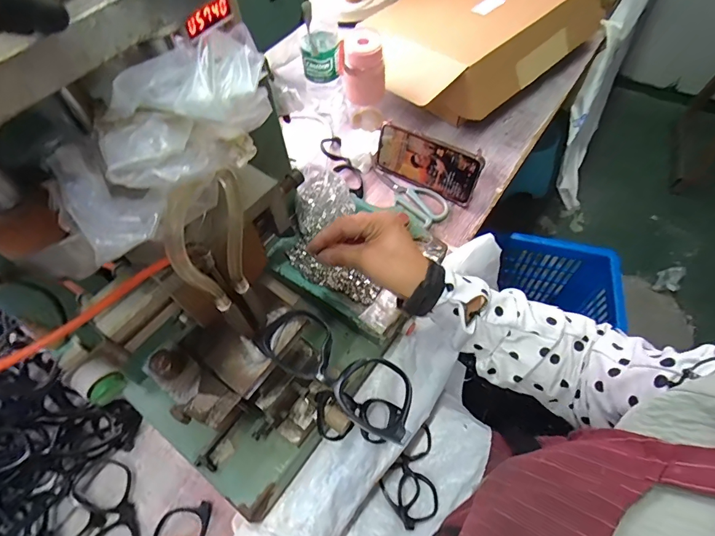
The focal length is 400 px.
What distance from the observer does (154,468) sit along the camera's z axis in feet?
1.46

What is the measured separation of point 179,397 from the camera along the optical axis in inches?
11.60

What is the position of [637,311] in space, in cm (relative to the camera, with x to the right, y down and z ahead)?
(91.3, 14.3, 131.1)

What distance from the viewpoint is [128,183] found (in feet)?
0.46

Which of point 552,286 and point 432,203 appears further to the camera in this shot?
point 552,286

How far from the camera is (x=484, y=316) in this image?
361 mm

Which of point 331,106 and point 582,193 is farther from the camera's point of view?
point 582,193

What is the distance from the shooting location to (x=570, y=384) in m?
0.36

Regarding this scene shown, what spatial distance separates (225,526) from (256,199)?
14.09 inches

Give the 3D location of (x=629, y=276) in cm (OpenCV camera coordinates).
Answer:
(92.4, 2.8, 136.6)

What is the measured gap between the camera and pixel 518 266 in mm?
1101

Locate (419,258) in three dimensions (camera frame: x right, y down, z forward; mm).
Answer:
(56, -9, 360)

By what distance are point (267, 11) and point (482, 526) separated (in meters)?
0.39

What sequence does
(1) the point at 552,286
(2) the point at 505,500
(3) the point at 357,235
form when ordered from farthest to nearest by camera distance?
(1) the point at 552,286 > (3) the point at 357,235 > (2) the point at 505,500

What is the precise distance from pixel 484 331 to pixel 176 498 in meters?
0.37

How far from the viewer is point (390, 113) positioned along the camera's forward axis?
2.330 feet

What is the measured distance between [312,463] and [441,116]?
577mm

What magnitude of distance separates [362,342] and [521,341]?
0.17m

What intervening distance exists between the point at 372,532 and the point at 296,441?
0.555 ft

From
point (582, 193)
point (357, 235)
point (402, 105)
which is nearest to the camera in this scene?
point (357, 235)

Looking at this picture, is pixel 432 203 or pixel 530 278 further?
pixel 530 278

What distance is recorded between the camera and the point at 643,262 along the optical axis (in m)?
1.44

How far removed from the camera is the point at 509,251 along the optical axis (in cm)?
102.8
